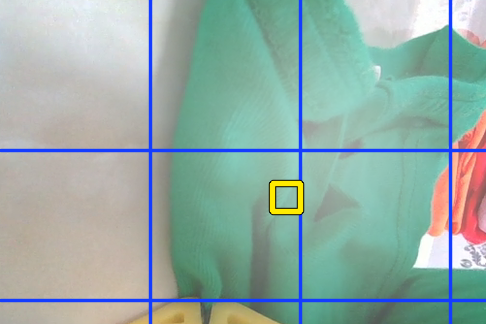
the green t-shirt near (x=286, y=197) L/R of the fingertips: right
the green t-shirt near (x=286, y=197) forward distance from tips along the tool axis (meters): 0.009
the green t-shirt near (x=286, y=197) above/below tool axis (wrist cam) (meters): 0.030 up
